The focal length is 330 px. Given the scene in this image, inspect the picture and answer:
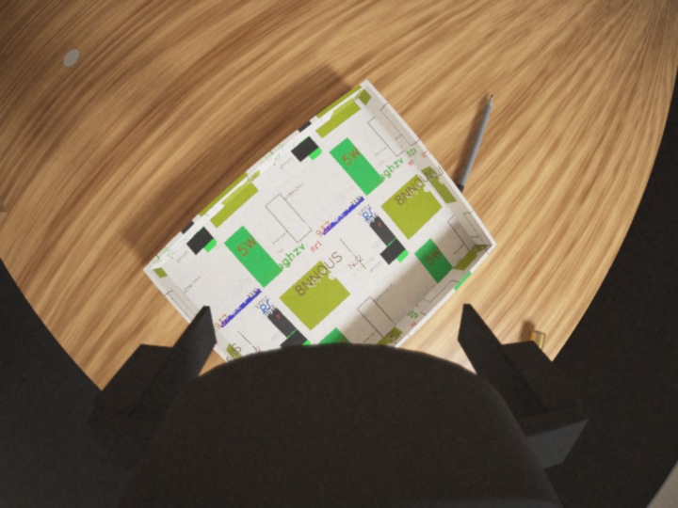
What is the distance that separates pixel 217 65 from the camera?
0.233 m

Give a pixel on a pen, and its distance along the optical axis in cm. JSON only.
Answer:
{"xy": [475, 146], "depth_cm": 27.1}

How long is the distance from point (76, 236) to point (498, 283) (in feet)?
1.264

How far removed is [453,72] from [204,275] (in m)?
0.290

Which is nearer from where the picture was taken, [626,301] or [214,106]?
[214,106]

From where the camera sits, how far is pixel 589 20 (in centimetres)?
31.7

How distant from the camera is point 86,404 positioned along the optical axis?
3.373ft

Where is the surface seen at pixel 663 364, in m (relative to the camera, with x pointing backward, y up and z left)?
(-0.327, -0.182, -0.532)

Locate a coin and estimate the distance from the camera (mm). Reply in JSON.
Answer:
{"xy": [72, 57], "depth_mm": 201}

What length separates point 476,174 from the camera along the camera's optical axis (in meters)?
0.279

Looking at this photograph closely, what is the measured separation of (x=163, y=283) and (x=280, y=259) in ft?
0.296

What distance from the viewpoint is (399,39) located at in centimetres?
26.1

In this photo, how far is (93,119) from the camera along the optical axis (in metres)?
0.214

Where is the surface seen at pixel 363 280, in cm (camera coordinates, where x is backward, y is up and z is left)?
(-26.0, -2.1, -1.9)

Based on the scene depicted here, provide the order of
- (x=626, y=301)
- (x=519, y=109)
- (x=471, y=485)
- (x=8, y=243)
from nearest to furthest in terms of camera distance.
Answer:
(x=471, y=485), (x=8, y=243), (x=519, y=109), (x=626, y=301)

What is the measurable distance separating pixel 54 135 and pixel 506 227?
43.7 centimetres

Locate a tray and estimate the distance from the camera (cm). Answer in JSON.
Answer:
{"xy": [327, 238], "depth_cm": 25.4}

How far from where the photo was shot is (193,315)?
0.220m

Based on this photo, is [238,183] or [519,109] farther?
[519,109]

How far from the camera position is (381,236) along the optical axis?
0.262 meters
